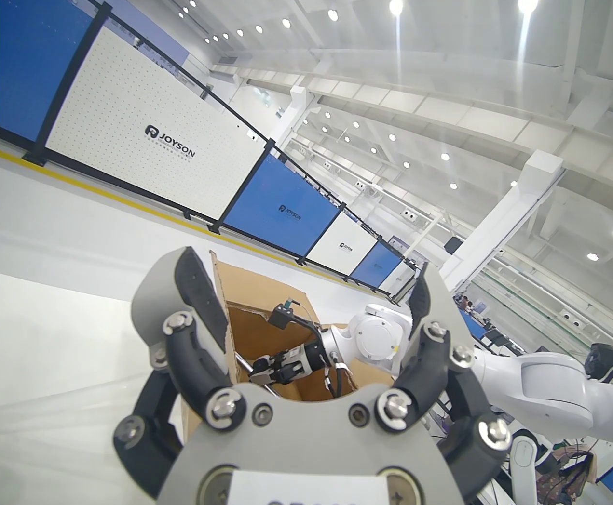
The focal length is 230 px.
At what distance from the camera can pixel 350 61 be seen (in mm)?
8834

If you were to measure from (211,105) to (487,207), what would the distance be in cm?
976.6

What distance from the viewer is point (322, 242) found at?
3774 millimetres

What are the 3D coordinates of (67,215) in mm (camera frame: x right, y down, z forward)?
(-1512, -233, 1393)

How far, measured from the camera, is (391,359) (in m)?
0.42

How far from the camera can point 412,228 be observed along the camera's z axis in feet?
30.24

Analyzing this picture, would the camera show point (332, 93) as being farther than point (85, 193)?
Yes

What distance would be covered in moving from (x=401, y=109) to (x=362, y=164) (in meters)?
2.48

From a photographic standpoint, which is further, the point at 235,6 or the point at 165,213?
the point at 235,6

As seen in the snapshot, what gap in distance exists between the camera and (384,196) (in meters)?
9.77

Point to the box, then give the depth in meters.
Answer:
[248,325], 0.530 meters

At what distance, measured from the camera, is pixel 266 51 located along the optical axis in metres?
9.94

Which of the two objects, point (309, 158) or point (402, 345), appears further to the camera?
point (309, 158)

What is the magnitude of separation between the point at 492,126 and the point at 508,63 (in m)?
1.86

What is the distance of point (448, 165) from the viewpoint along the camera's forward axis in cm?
861.5

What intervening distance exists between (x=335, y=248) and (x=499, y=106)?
794.5 centimetres

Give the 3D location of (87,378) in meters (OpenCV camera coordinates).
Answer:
(-0.344, 0.198, 0.341)

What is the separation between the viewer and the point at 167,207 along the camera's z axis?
2352 millimetres
